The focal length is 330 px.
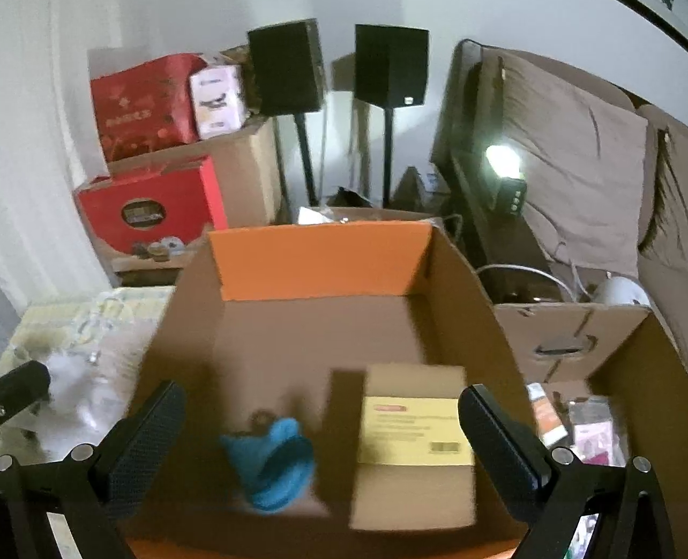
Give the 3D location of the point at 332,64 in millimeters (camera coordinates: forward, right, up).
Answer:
(837, -24, 643)

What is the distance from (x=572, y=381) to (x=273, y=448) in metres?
0.397

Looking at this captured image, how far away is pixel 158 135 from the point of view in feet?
1.871

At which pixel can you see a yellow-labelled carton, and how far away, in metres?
[414, 441], 0.187 metres

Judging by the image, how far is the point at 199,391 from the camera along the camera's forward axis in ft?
0.896

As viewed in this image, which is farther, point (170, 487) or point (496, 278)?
point (496, 278)

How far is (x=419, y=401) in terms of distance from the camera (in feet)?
0.687

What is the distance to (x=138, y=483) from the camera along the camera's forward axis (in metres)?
0.060

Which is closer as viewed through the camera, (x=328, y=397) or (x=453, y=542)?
(x=453, y=542)

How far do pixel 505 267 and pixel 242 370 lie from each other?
0.388 meters

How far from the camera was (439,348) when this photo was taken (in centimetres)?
31.6

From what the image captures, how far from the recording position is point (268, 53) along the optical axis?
57.3 cm

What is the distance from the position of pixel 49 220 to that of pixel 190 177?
0.296 meters

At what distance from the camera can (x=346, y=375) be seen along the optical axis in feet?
0.968

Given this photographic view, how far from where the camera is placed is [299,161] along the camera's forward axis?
38.24 inches

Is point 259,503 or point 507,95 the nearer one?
point 259,503

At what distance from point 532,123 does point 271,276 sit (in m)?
0.728

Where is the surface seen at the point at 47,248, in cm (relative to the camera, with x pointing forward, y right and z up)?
(42.0, -53.5, 6.1)
